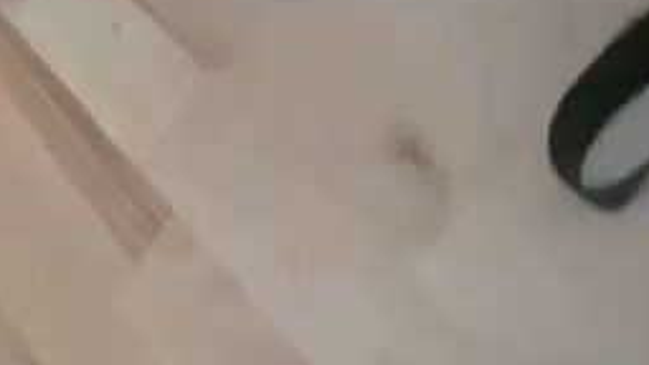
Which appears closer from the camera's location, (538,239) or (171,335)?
(538,239)

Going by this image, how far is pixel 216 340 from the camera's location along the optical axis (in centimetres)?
27.7

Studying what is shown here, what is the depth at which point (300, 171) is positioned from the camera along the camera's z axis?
26.4cm

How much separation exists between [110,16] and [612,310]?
0.200m

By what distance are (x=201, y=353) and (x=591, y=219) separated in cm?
13.6

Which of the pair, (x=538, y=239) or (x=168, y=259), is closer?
(x=538, y=239)

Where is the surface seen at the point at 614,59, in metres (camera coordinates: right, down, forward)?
(0.072, -0.030, 0.219)

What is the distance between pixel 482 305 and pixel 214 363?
0.097 m

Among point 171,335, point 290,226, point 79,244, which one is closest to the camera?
point 290,226

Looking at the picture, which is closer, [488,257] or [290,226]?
[488,257]

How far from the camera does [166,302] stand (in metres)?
0.288

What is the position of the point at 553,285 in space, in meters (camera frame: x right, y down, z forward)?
(0.060, 0.028, 0.225)

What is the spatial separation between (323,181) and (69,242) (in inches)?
4.50

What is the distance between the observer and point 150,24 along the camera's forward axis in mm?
295

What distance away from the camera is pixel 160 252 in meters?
0.290

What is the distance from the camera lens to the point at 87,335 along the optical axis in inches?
12.08

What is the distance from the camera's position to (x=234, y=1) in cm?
27.8

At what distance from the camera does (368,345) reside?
0.820 ft

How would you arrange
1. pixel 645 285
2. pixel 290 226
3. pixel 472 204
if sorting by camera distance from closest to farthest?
pixel 645 285 < pixel 472 204 < pixel 290 226

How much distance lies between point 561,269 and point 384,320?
0.054 m

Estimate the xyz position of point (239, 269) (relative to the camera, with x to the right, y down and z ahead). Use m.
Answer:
(-0.029, 0.030, 0.273)

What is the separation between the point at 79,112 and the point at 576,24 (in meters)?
0.181

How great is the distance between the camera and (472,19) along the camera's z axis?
0.238 metres
